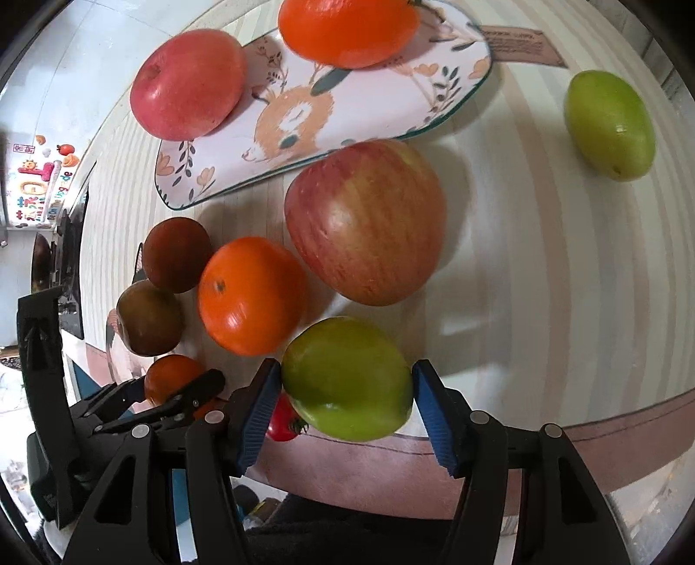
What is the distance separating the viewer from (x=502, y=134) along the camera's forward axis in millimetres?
108

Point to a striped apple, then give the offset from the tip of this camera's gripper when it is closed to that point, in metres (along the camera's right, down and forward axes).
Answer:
(367,221), offset (0.005, -0.058, -0.052)

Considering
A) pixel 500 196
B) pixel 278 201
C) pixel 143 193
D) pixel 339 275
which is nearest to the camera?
pixel 339 275

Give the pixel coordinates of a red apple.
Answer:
(188, 85)

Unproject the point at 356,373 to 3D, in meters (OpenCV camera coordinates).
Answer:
(0.004, 0.028, 0.094)

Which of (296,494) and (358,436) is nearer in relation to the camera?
(358,436)

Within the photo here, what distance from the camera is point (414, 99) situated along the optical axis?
116 mm

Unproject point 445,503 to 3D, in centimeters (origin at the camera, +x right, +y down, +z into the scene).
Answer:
(6.3, 13.1, 12.3)

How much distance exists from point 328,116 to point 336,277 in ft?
0.372

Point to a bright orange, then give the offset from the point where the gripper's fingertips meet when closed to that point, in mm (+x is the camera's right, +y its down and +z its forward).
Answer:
(252, 296), offset (-43, -36, -13)

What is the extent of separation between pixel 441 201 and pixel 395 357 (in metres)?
0.061

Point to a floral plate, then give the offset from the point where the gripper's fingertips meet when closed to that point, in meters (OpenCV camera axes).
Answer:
(382, 104), offset (0.020, -0.145, -0.006)

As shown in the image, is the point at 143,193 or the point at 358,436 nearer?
the point at 358,436

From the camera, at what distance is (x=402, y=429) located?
0.440ft

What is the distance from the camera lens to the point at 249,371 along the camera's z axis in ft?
0.568

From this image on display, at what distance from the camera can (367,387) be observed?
93 millimetres

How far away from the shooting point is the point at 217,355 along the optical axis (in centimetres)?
18.6

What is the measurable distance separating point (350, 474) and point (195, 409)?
0.360 feet

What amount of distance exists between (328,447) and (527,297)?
0.144 m

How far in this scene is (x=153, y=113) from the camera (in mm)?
118

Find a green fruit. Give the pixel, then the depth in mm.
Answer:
(347, 378), 93 mm

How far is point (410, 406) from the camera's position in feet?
0.333
